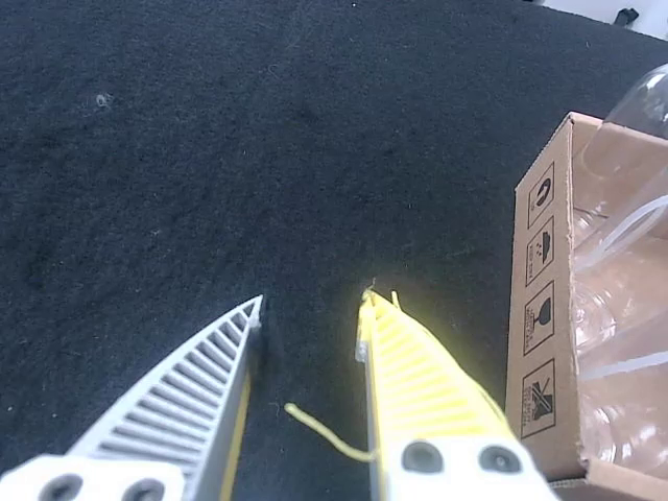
Prompt: Can you tell how far the point at x=289, y=371 is from the camera? (in centimetres) Leave out the unit.
Response: 16.5

Prompt: In this image, which is closer: the point at x=547, y=160 or the point at x=17, y=453?
Response: point at x=17, y=453

Prompt: Quick one: the point at x=593, y=113 or the point at x=268, y=401, which is farther out from the camera?
Response: point at x=593, y=113

Prompt: Compared with the point at x=533, y=436, is the point at x=67, y=175 farther from the camera? Answer yes or no.
Response: Yes.

Prompt: Estimate how far the point at x=67, y=175 lies from the point at x=593, y=113 in the physical scene. (in centimetres) Leave out the unit.
Response: 27.0

